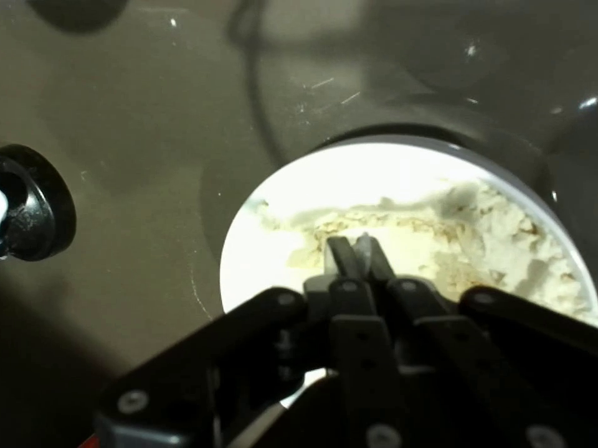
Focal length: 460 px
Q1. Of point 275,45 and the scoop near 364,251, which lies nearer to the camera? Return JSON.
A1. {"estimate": "scoop near 364,251"}

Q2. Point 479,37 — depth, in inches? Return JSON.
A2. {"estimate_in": 8.5}

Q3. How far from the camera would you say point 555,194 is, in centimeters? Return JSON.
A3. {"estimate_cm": 22.8}

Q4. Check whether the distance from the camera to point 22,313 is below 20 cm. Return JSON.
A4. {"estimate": false}

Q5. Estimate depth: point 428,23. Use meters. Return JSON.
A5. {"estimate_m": 0.220}

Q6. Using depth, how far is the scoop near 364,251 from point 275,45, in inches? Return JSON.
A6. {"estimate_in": 5.7}

